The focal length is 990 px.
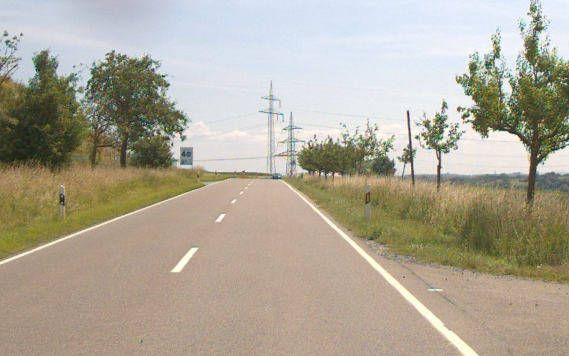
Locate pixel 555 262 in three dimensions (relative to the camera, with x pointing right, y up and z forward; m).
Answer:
(4.41, -1.31, 16.19)

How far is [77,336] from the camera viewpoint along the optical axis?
29.3 ft

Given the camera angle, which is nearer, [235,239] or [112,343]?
[112,343]

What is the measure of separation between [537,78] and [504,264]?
20.4 ft

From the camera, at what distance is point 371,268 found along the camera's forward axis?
1487 centimetres

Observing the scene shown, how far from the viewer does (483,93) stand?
21128mm

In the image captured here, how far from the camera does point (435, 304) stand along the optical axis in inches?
438

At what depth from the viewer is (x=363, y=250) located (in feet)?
58.7

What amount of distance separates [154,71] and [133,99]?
9.68ft

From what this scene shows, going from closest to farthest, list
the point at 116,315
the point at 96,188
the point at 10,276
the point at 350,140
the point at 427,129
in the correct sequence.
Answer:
the point at 116,315
the point at 10,276
the point at 427,129
the point at 96,188
the point at 350,140

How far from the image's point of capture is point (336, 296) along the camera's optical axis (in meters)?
11.7

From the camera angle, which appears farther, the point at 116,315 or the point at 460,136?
the point at 460,136

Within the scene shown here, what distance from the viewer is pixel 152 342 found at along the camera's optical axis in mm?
8655

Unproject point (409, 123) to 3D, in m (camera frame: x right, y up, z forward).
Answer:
(4.61, 1.91, 36.62)

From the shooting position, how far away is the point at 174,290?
12.2 m

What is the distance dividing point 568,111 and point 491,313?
1321cm

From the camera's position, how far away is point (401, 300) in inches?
452

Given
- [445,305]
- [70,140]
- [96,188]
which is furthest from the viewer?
[70,140]

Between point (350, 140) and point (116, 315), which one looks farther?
point (350, 140)

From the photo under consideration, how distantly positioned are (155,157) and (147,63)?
469 inches

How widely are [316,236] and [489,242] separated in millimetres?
4062

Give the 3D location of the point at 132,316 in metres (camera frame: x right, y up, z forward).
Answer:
(-1.54, -1.33, 10.10)

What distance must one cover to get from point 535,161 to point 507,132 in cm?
83
